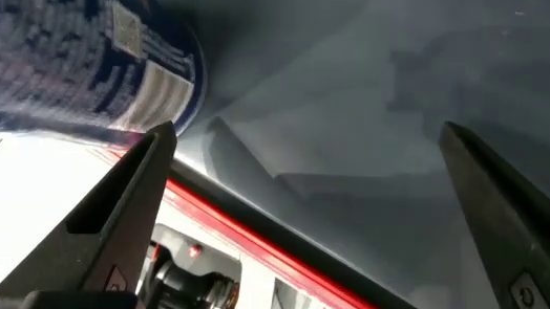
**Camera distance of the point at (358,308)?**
I'd say 5.6in.

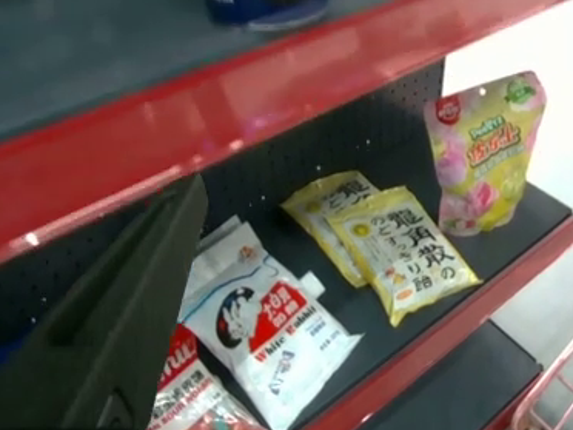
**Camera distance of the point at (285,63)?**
I'd say 10.0in.

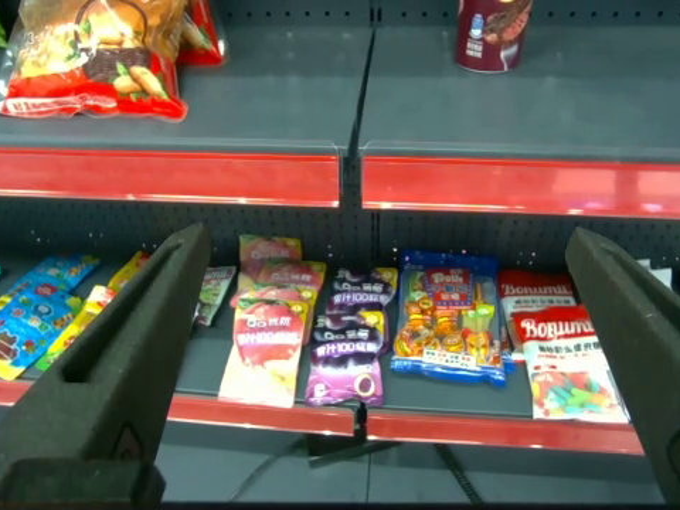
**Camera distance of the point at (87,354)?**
I'd say 3.6in.

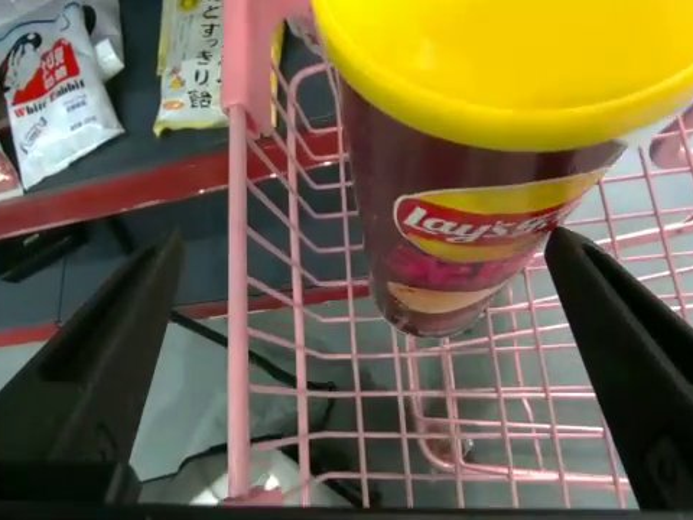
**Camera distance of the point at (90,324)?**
I'd say 3.4in.

